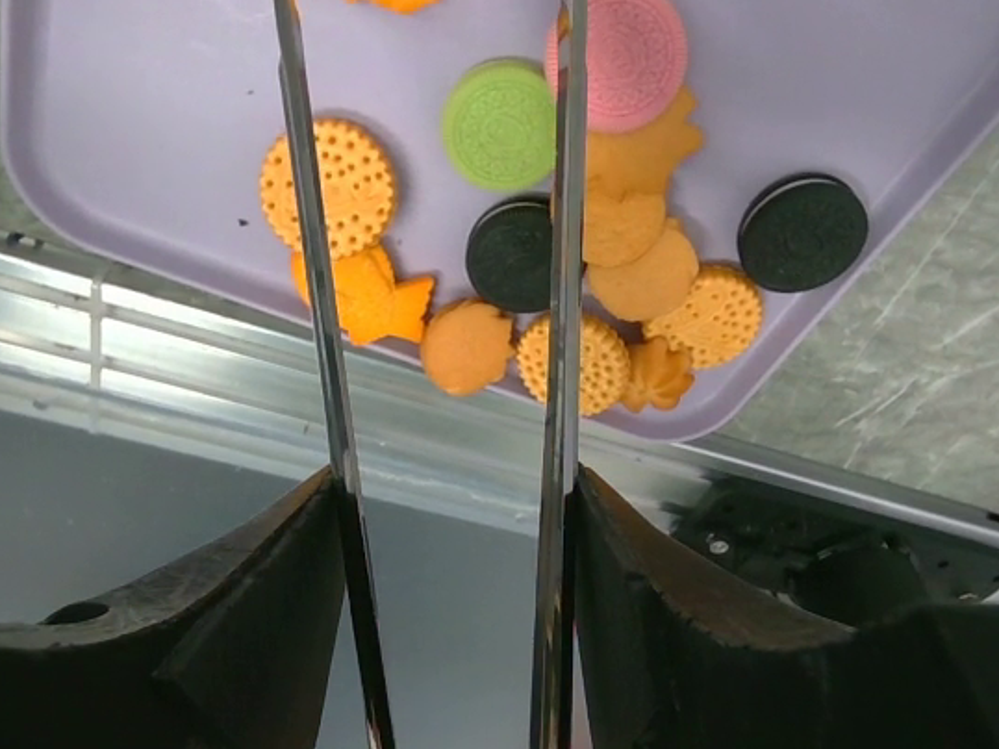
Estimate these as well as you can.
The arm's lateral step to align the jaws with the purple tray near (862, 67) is 13cm right.
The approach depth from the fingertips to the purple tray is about 16cm.
